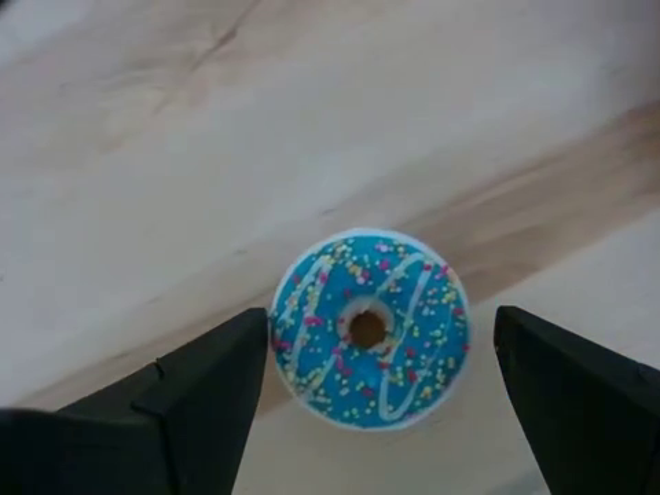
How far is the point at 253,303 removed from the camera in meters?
0.12

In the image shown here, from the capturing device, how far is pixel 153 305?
0.13 m

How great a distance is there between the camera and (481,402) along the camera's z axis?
116 mm

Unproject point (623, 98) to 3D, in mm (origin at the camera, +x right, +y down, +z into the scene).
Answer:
(83, -42, 122)

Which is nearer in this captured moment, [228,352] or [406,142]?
[228,352]

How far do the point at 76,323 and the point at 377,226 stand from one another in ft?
0.29

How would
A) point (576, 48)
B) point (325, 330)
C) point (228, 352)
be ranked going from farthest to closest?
point (576, 48)
point (325, 330)
point (228, 352)

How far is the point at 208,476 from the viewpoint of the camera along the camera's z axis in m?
0.07

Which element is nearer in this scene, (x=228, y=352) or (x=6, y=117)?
(x=228, y=352)

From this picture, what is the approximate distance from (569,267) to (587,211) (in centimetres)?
1.7

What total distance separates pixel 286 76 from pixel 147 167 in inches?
1.92

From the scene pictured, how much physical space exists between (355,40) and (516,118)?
5.2cm

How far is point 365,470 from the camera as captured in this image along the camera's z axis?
0.383ft

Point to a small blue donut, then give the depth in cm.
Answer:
(369, 330), 10.3 cm

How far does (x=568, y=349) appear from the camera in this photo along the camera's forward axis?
3.06 inches

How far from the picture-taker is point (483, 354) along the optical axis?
0.12 metres

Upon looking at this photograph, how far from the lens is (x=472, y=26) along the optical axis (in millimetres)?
129

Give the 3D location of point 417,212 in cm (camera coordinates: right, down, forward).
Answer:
(2.4, -1.0, 12.4)
